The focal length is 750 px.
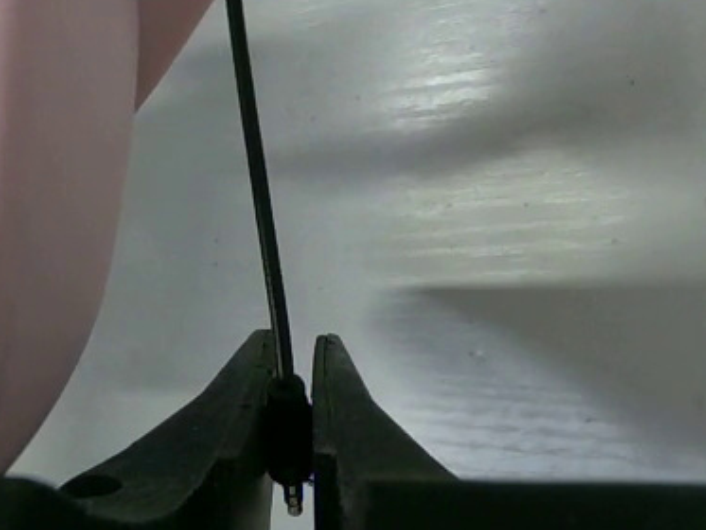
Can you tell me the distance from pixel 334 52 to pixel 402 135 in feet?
0.08

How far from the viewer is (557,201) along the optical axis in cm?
14.1

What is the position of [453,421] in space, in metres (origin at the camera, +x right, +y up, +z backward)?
(0.022, -0.034, -0.164)

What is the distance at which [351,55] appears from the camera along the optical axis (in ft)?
0.51

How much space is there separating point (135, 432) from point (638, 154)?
0.538ft

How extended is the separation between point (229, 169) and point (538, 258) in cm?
7.8

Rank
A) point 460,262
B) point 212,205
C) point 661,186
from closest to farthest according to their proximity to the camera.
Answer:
1. point 661,186
2. point 460,262
3. point 212,205

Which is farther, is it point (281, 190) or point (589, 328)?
point (281, 190)

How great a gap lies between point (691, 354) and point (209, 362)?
0.391 feet

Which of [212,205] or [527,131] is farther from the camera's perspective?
[212,205]

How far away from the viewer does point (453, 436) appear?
165 mm

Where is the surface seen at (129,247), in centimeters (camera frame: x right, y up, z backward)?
(-6.3, 0.5, -20.6)

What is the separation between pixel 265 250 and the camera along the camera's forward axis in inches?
7.10

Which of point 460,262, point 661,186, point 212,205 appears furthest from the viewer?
point 212,205

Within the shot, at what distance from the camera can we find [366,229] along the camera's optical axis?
16.4cm

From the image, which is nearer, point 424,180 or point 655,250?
point 655,250

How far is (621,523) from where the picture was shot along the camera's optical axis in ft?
0.11

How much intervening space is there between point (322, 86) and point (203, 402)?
0.08 metres

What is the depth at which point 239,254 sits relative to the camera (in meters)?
0.18

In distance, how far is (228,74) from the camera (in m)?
0.17

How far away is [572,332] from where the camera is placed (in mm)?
145

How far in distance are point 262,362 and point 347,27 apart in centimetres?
7.5

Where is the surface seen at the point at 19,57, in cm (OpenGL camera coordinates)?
(-3.1, 2.0, -6.8)
